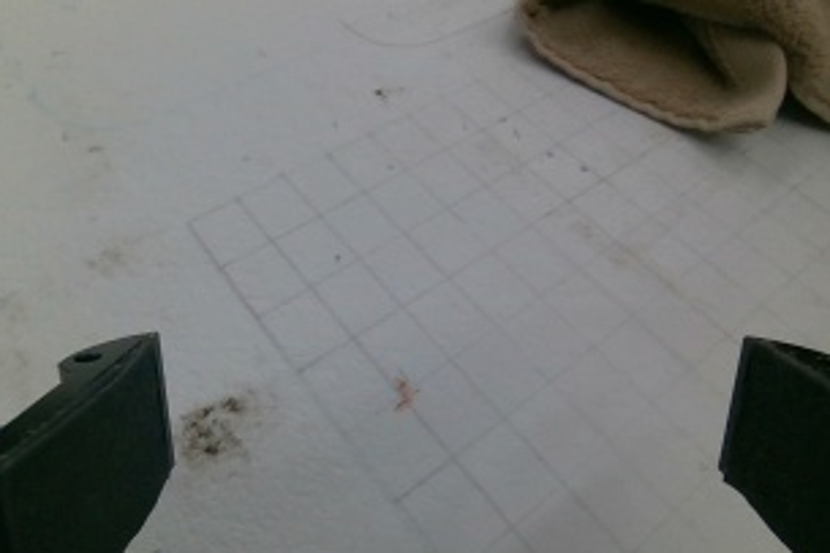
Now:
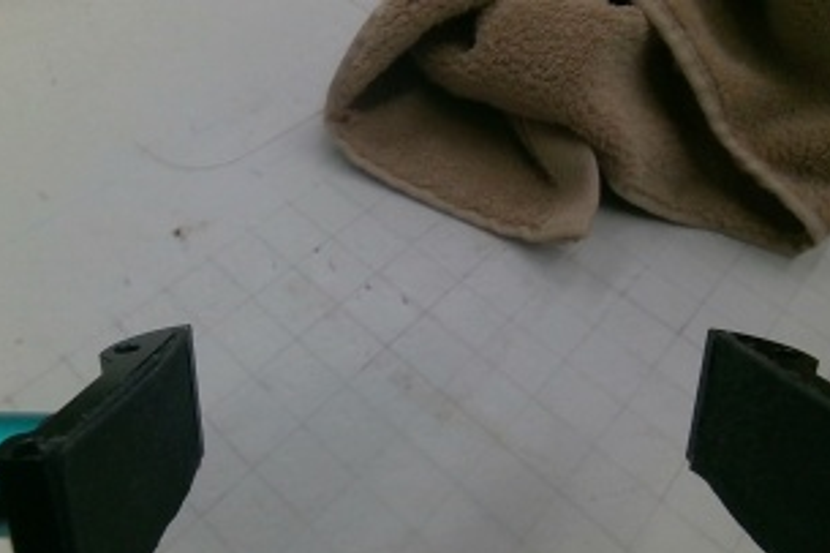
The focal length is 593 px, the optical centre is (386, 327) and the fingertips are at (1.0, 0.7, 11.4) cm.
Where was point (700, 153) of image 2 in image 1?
out of view
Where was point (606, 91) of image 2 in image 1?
out of view
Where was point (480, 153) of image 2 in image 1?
[658, 56]
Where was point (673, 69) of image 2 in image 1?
out of view
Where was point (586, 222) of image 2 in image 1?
[769, 111]
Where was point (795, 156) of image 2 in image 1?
out of view
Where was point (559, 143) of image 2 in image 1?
[745, 43]
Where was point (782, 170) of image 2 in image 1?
out of view
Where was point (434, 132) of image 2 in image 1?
[614, 34]
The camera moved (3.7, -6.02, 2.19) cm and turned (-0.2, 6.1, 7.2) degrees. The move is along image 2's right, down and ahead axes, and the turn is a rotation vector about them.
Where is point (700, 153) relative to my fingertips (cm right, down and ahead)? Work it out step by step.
In image 1: out of view, so can't triangulate
Depth ≈ 23.8 cm
Right of the camera = (x − centre x) × depth ÷ focal length = (700 − 386) × 23.8 ÷ 593 = 12.6 cm
Down from the camera = (y − centre y) × depth ÷ focal length = (153 − 327) × 23.8 ÷ 593 = -7.0 cm
Offset = (right, down, depth) − fingertips = (12.6, -7.0, 23.8) − (1.0, 0.7, 11.4) = (11.6, -7.7, 12.4) cm
Would the fingertips close on that exact spot? no
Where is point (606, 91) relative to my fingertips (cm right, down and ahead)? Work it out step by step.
In image 1: out of view, so can't triangulate
Depth ≈ 21.3 cm
Right of the camera = (x − centre x) × depth ÷ focal length = (606 − 386) × 21.3 ÷ 593 = 7.9 cm
Down from the camera = (y − centre y) × depth ÷ focal length = (91 − 327) × 21.3 ÷ 593 = -8.5 cm
Offset = (right, down, depth) − fingertips = (7.9, -8.5, 21.3) − (1.0, 0.7, 11.4) = (6.9, -9.2, 9.9) cm
Would the fingertips close on that exact spot? no
